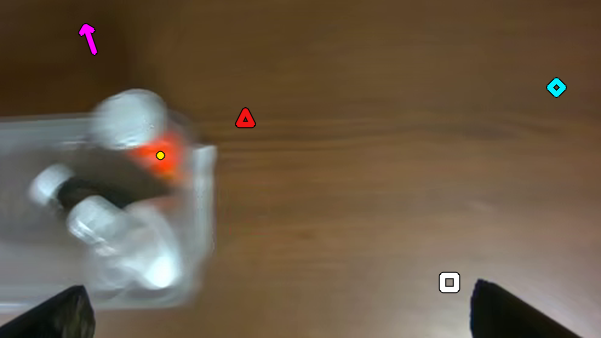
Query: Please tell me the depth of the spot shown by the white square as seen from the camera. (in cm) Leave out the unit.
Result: 35.6
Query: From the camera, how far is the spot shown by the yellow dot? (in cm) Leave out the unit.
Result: 25.3
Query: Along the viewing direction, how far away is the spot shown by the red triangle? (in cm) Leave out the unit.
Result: 35.6
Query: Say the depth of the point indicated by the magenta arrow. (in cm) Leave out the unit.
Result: 35.7
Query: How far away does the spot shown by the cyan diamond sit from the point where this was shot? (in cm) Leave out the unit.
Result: 35.4
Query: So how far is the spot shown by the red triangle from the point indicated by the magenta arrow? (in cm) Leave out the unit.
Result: 18.0
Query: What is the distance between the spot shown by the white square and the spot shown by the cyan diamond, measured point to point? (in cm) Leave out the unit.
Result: 19.1
